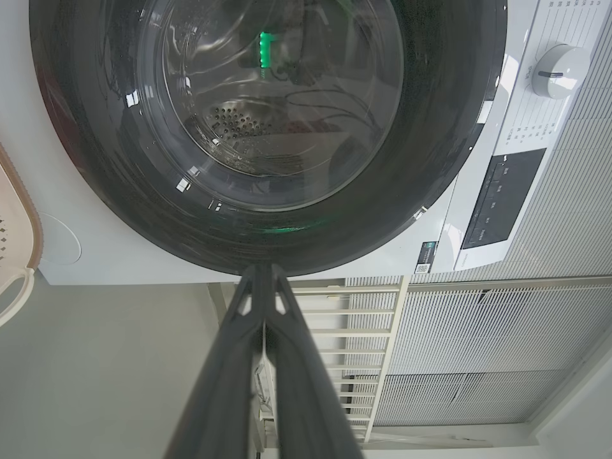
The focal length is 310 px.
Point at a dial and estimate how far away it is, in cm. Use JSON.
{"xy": [556, 67], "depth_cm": 33.2}
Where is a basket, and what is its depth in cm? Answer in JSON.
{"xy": [14, 210], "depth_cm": 40.1}
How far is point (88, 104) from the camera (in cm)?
34.1
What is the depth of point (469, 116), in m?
0.326
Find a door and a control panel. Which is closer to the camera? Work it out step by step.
Door: at (428, 166), depth ≈ 36.9 cm
Control panel: at (501, 197), depth ≈ 44.6 cm
Comparison: 36.9 < 44.6
Answer: door
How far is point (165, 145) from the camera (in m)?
0.415
